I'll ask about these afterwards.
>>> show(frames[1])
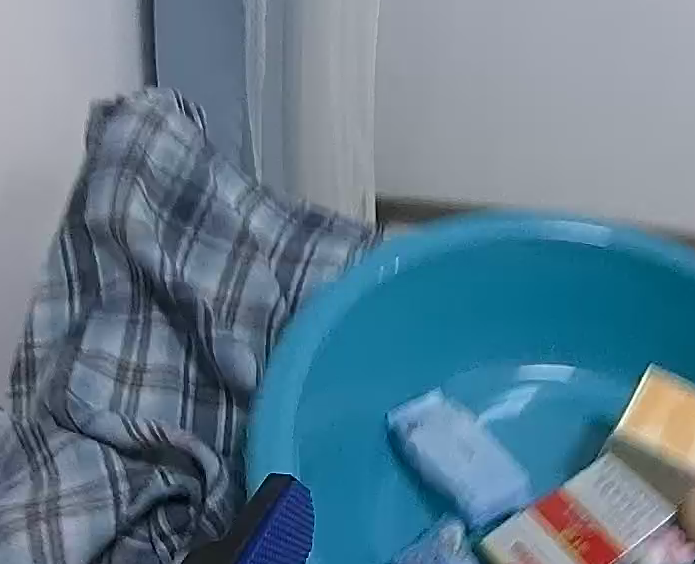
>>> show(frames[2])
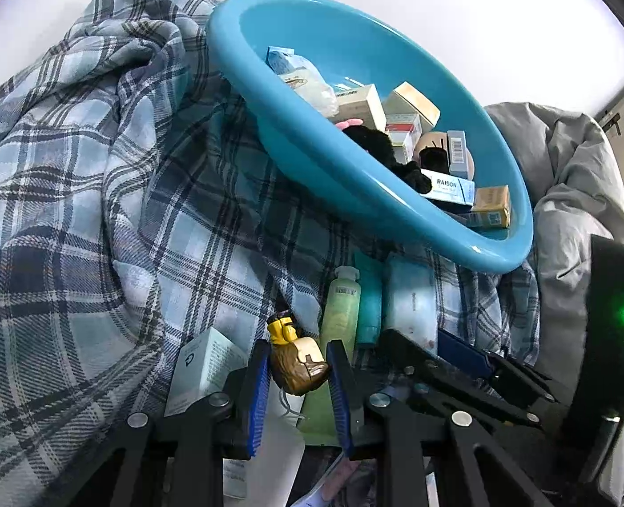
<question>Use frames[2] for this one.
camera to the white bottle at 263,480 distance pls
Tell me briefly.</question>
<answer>The camera is 85 millimeters from the white bottle at 263,480.</answer>
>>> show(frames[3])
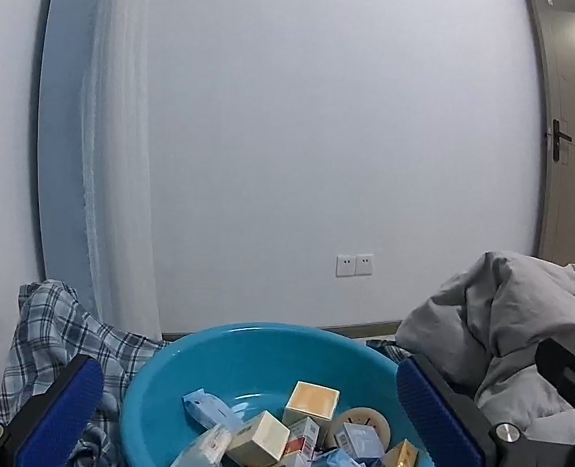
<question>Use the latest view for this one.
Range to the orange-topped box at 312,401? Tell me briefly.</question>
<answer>I'd say 343 millimeters.</answer>
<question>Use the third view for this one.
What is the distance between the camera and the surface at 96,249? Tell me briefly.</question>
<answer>I'd say 745 millimeters.</answer>
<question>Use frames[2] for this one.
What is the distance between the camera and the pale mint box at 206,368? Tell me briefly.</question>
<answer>About 112 millimeters from the camera.</answer>
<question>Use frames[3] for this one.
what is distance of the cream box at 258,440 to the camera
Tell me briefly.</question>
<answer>279 millimeters from the camera.</answer>
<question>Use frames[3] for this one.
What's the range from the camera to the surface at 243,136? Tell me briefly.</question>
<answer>Roughly 1220 millimeters.</answer>
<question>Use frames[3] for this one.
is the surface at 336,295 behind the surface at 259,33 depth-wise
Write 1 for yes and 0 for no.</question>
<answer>1</answer>
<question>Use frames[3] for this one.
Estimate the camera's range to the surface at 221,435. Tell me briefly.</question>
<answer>Roughly 291 millimeters.</answer>
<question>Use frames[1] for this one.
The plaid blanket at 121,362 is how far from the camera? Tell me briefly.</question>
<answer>354 millimeters.</answer>
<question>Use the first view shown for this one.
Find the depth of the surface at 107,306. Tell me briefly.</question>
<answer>Around 378 millimeters.</answer>
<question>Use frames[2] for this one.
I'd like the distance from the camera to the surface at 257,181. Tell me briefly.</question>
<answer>That's 202 millimeters.</answer>
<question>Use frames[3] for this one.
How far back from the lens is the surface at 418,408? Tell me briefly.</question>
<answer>It's roughly 94 millimeters from the lens.</answer>
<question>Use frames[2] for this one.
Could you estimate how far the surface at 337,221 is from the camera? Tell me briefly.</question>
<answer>About 219 millimeters.</answer>
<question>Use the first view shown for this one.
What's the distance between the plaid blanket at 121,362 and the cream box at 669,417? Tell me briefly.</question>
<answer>Close to 328 millimeters.</answer>
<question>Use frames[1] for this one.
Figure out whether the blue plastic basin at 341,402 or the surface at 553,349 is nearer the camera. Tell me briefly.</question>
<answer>The blue plastic basin at 341,402 is the nearer one.</answer>
